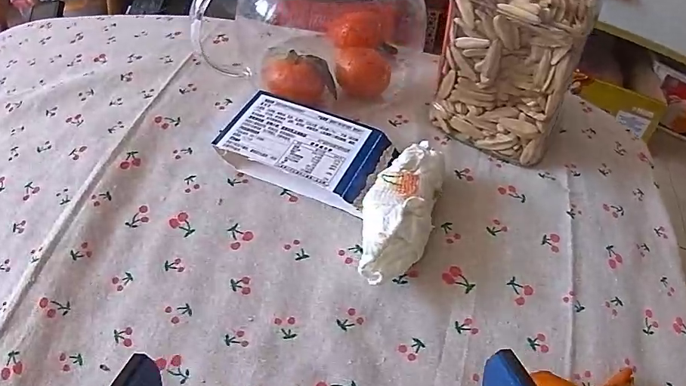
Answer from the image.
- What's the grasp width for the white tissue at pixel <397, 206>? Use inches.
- The white tissue at pixel <397, 206>: about 1.5 inches.
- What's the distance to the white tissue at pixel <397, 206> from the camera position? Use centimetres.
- It's roughly 23.5 centimetres from the lens.
